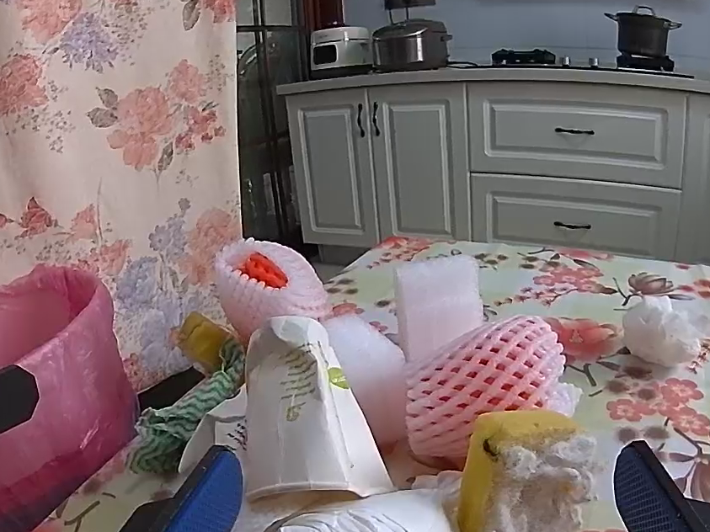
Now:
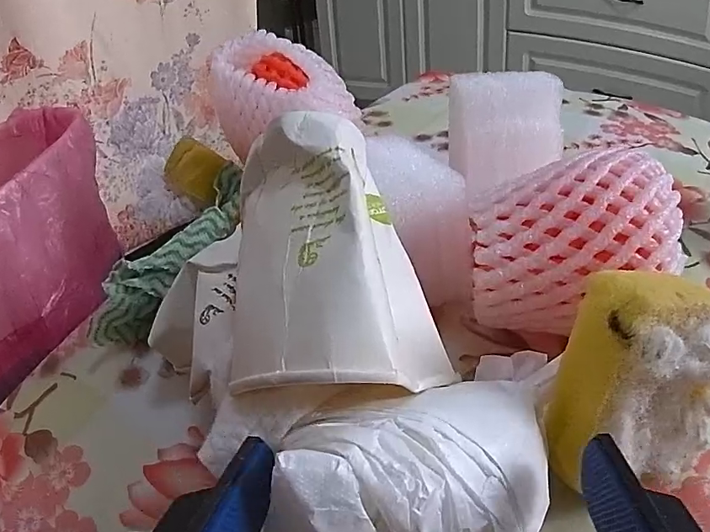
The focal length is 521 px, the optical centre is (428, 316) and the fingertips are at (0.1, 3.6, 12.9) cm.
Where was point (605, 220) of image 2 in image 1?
[495, 376]
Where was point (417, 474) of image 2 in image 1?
out of view
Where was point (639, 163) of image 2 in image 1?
[524, 329]
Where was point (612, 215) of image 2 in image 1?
[500, 372]
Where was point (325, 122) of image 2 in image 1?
[300, 324]
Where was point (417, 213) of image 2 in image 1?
[368, 378]
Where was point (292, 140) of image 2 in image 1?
[279, 337]
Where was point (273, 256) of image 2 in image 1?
[270, 414]
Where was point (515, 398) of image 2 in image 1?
[428, 498]
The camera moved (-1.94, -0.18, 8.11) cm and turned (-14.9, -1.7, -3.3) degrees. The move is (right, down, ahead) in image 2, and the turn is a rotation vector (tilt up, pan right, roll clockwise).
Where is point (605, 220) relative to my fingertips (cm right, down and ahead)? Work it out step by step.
In image 1: (495, 376)
Lens distortion: too large to triangulate
Estimated depth ≈ 16.5 cm
Right of the camera ≈ 5.9 cm
Down from the camera ≈ -3.2 cm
Offset = (right, down, depth) - fingertips = (5.9, -3.2, 16.5) - (0.1, 3.6, 12.9) = (5.8, -6.8, 3.6) cm
Would the fingertips close on that exact spot? no
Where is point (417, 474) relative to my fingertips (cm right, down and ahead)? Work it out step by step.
In image 1: out of view, so can't triangulate
Estimated depth ≈ 10.4 cm
Right of the camera = (x - centre x) * depth / focal length = (417 - 428) * 10.4 / 521 = -0.2 cm
Down from the camera = (y - centre y) * depth / focal length = (474 - 316) * 10.4 / 521 = 3.2 cm
Offset = (right, down, depth) - fingertips = (-0.2, 3.2, 10.4) - (0.1, 3.6, 12.9) = (-0.3, -0.4, -2.5) cm
Would the fingertips close on that exact spot? maybe
